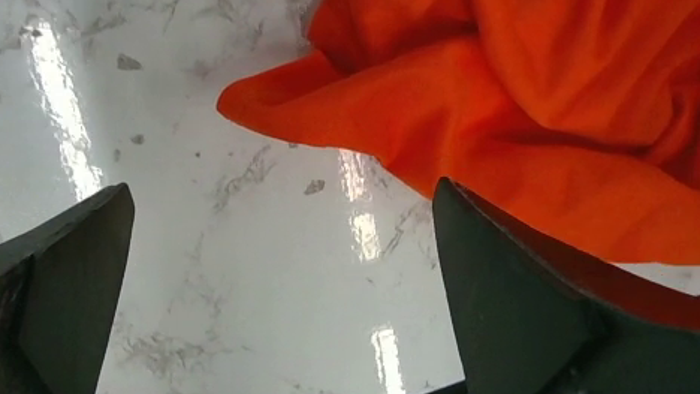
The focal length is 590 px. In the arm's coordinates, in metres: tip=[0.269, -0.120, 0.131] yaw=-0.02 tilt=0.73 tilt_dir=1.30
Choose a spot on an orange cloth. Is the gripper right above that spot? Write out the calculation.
Orange cloth: at (536, 29)
Where the gripper would land: (224, 118)
Offset right in the image ≈ 0.135 m
Offset up in the image ≈ 0.039 m
Image right, in the arm's axes = (cos(yaw), sin(yaw)) = (cos(-0.02), sin(-0.02)) = (1.000, -0.020)
Image up, in the arm's axes = (-sin(yaw), cos(yaw)) = (0.020, 1.000)
Move = offset right · image right + offset up · image up = 0.135 · (1.000, -0.020) + 0.039 · (0.020, 1.000) = (0.136, 0.036) m
New position = tip + move = (0.269, -0.120) + (0.136, 0.036) = (0.405, -0.084) m
Distance to move = √(0.136² + 0.036²) = 0.141 m
Lined up (within 0.02 m)? 0.141 ≥ 0.02, so no
